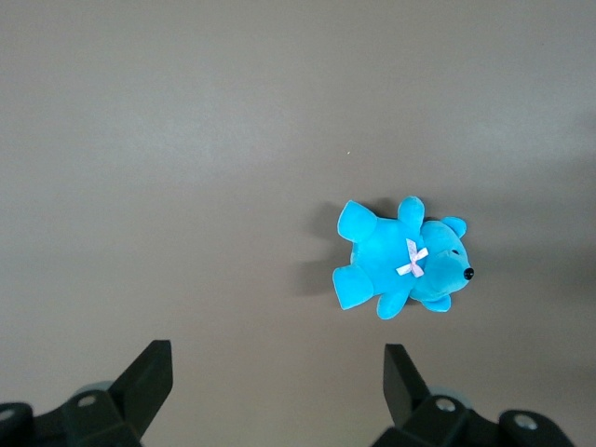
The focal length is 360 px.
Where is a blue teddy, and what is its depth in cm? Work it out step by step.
Location: (408, 256)
Endpoints: (351, 261), (466, 252)
Span in pixels = sqrt((466 - 351)^2 + (261 - 252)^2) = 115 px
Physical span: about 16.9 cm
Depth = focal length * physical span / span in pixels = 360 * 16.9 / 115 = 52.9 cm
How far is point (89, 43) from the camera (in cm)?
51.5
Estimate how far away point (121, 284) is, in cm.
58.0
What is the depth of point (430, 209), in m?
0.55
